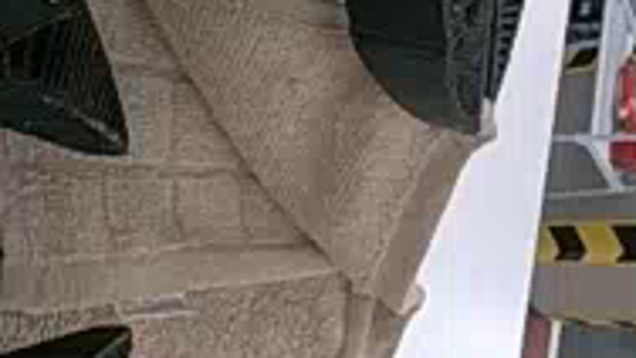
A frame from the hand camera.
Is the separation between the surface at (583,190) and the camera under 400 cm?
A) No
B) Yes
B

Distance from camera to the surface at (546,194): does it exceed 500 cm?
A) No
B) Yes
A

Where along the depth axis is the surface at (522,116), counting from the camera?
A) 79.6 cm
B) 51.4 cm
B

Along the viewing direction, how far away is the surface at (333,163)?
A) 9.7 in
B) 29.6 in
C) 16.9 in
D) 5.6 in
A

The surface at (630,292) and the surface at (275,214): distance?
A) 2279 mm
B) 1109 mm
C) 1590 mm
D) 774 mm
A

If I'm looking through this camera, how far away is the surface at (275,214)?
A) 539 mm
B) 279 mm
B

